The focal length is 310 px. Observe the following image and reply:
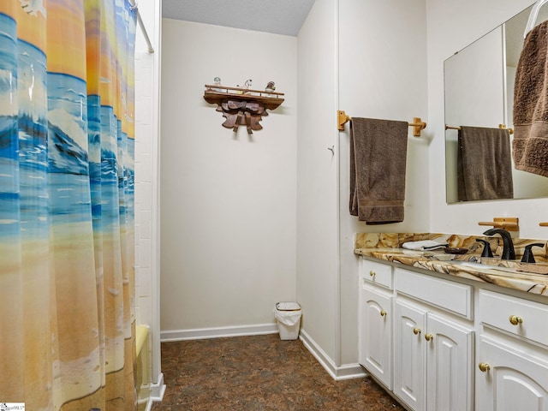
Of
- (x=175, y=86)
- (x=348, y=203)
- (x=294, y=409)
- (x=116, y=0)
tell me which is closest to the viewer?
(x=116, y=0)

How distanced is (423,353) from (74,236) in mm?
1460

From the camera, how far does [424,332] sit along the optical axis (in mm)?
1399

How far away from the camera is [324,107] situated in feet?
7.01

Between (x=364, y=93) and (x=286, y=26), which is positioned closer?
(x=364, y=93)

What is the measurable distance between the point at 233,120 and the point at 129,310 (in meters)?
1.97

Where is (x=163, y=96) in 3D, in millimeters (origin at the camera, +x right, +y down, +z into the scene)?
(-920, -906, 2549)

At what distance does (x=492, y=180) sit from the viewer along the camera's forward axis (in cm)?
166

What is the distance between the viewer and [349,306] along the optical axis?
1.95 metres

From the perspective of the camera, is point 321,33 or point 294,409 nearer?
point 294,409

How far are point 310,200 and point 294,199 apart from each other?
0.39 m

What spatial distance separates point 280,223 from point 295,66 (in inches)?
56.9

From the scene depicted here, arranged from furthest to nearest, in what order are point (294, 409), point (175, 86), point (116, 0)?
1. point (175, 86)
2. point (294, 409)
3. point (116, 0)

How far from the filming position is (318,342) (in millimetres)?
2211

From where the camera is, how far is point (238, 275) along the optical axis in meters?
2.69

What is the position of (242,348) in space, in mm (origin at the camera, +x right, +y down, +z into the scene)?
(-240, 1102, 2359)

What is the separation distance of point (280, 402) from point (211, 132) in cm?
204

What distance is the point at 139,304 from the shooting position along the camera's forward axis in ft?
5.69

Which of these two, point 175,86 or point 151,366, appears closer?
point 151,366

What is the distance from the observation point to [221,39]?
2668 mm

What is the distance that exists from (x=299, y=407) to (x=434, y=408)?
0.67 metres

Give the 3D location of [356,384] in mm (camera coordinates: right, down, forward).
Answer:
(498, 1076, 1852)

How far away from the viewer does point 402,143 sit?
1.91m
